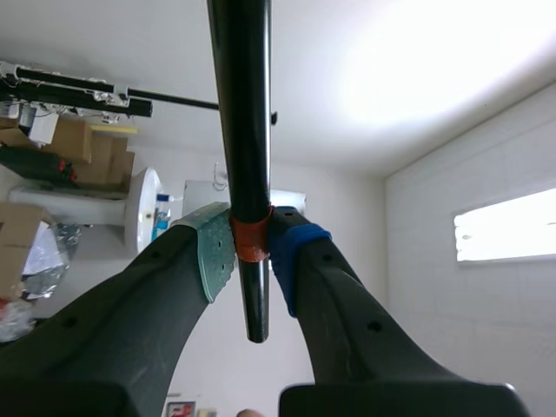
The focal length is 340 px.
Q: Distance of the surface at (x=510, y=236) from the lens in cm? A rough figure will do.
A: about 152cm
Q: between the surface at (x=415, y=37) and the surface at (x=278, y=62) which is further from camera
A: the surface at (x=278, y=62)
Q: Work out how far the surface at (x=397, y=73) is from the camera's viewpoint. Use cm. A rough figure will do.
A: about 143cm
